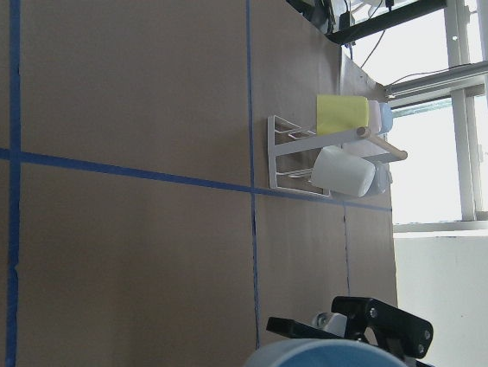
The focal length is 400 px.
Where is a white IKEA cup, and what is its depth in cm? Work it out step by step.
Position in the image: (342, 172)
Endpoints: (315, 161), (368, 186)
Apparent span = sqrt((368 - 315)^2 + (186 - 161)^2) = 59 px
Actual span ≈ 9.2 cm
Distance = focal length * actual span / apparent span = 400 * 9.2 / 59 = 62.4 cm
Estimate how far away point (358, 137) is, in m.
0.62
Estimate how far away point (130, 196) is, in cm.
47.2
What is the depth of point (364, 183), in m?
0.63
